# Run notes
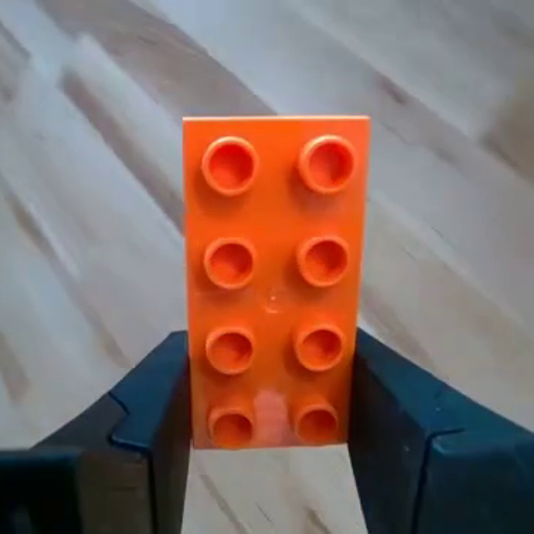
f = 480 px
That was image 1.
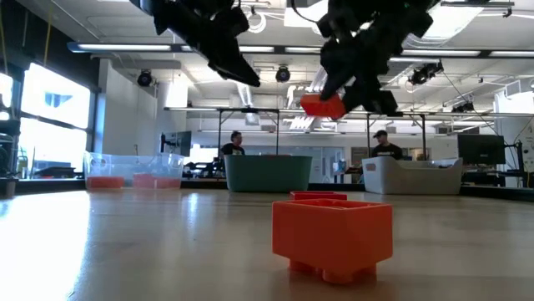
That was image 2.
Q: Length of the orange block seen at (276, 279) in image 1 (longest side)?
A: 6.1 cm
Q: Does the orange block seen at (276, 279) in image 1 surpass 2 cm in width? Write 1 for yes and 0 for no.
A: 1
